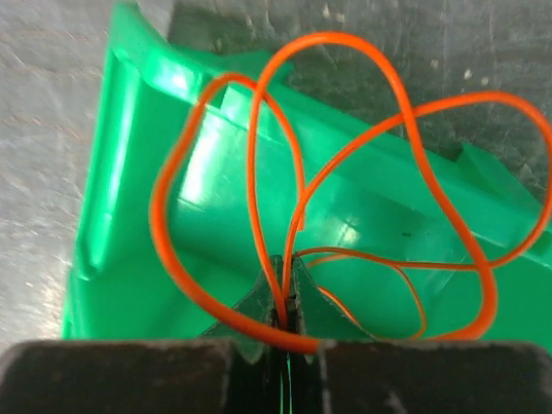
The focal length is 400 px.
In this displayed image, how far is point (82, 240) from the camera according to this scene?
7.16 inches

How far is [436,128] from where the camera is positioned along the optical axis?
0.542 ft

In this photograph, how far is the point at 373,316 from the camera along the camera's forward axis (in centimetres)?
20.4

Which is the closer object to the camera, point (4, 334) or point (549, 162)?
point (549, 162)

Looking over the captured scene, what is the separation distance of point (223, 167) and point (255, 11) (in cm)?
6.8

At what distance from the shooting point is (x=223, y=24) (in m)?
0.17

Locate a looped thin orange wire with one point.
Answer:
[325,37]

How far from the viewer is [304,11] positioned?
15.9 centimetres

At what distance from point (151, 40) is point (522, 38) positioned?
0.13 m

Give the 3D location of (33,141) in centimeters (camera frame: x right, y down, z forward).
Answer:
(-12.3, -3.3, 20.7)

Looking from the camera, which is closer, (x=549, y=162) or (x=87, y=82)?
(x=549, y=162)

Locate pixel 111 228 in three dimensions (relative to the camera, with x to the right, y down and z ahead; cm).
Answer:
(-7.0, 0.9, 17.4)

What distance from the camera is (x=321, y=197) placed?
185 millimetres

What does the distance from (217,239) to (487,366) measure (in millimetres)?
179

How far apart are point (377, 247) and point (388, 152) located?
8.7 centimetres

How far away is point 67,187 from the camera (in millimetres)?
214

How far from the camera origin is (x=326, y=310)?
0.09 m

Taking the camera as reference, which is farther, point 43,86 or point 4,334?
point 4,334
